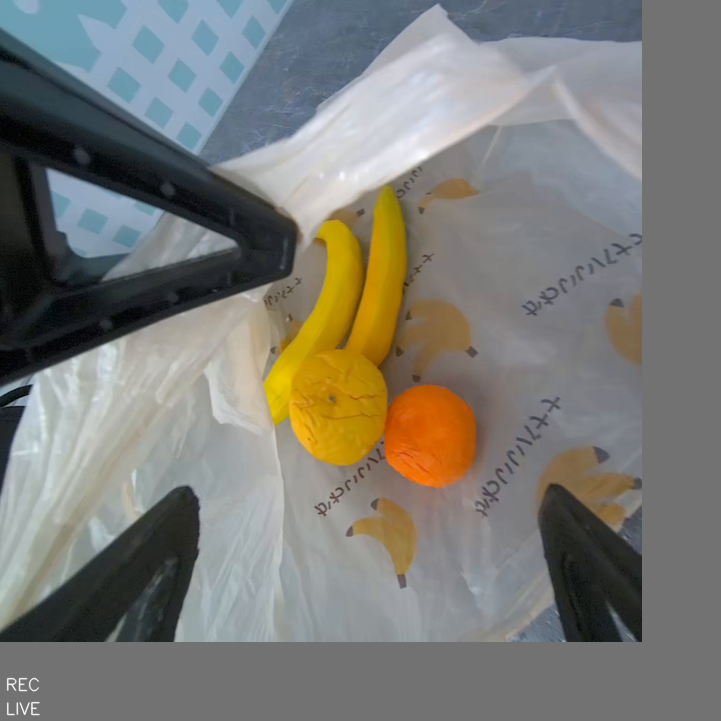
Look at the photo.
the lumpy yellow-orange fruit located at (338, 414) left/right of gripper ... left
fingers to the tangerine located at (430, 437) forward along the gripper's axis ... 0.105 meters
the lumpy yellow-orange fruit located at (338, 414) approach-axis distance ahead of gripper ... 0.108 meters
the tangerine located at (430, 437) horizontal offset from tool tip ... 0.037 meters right
